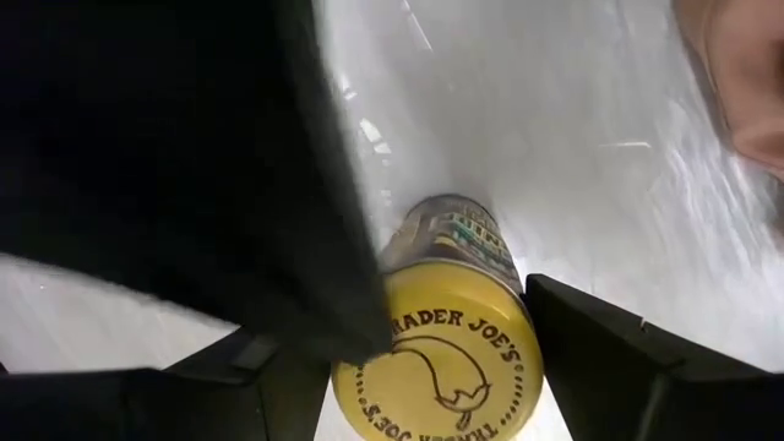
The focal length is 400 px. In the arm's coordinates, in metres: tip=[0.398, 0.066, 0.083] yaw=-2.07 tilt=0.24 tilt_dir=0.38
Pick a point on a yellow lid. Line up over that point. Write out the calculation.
Yellow lid: at (442, 360)
Spot straight below the gripper: (439, 289)
Offset right in the picture ≈ 0.003 m
Offset up in the picture ≈ -0.010 m
Picture right, in the arm's axes = (cos(yaw), sin(yaw)) = (cos(-2.07), sin(-2.07)) = (-0.479, -0.878)
Picture up, in the arm's axes = (-sin(yaw), cos(yaw)) = (0.878, -0.479)
Move = offset right × picture right + offset up × picture up = 0.003 × (-0.479, -0.878) + (-0.010) × (0.878, -0.479) = (-0.010, 0.002) m
Goal = tip + move = (0.398, 0.066) + (-0.010, 0.002) = (0.388, 0.068) m
Length of the move = √((-0.010)² + 0.002²) = 0.010 m
Lined up already (within 0.02 m)? 0.010 < 0.02, so yes
